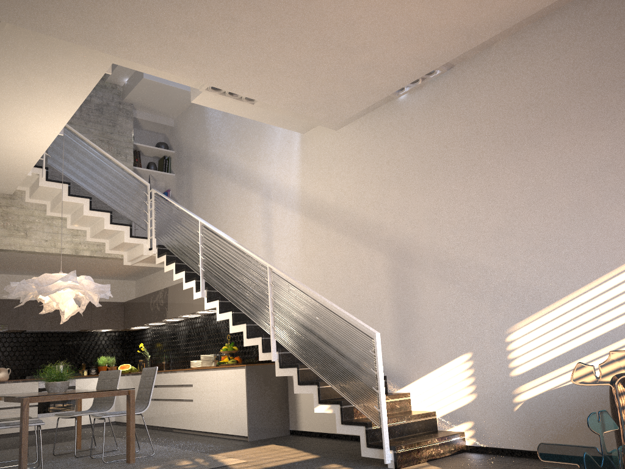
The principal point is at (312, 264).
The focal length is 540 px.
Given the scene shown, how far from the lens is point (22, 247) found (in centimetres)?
788

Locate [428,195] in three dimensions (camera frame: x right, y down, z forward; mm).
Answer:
(1132, -676, 5287)

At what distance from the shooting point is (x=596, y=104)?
4096 mm

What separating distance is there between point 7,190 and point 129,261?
2.00 meters

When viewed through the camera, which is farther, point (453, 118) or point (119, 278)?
point (119, 278)

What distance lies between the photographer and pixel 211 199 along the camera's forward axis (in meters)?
8.73

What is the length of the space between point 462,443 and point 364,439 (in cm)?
93

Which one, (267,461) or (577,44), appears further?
(267,461)

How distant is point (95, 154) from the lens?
7.90 m

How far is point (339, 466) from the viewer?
14.6ft

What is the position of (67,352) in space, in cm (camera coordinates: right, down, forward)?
(-450, 161, 992)

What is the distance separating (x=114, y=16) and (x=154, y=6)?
0.33 m

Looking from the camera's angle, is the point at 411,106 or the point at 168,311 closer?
the point at 411,106

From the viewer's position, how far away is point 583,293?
407 centimetres

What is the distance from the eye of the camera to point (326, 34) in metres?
4.32

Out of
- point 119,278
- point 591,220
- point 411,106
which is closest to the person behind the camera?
point 591,220

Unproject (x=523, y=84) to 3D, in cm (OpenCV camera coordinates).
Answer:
(179, -152, 458)

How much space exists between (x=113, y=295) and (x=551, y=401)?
8.68 m

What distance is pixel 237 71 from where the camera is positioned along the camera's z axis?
477cm

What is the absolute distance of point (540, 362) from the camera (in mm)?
4296

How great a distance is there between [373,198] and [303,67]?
5.47 ft

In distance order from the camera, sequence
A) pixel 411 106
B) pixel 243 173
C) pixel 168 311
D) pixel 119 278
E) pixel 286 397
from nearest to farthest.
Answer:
pixel 411 106 < pixel 286 397 < pixel 243 173 < pixel 168 311 < pixel 119 278

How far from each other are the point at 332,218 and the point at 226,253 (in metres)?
1.32
